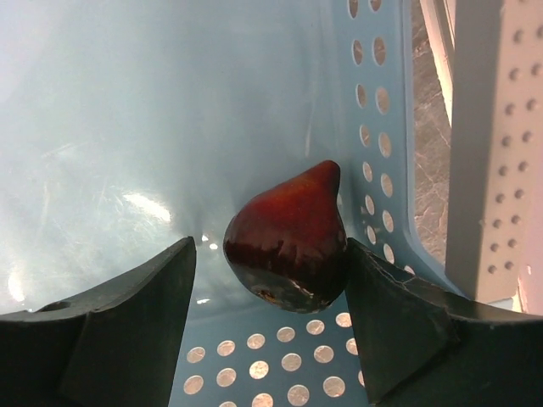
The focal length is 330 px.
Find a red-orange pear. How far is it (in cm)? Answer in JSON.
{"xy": [285, 241], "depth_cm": 12.8}
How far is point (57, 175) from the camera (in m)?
0.140
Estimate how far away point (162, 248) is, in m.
0.161
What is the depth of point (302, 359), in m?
0.146
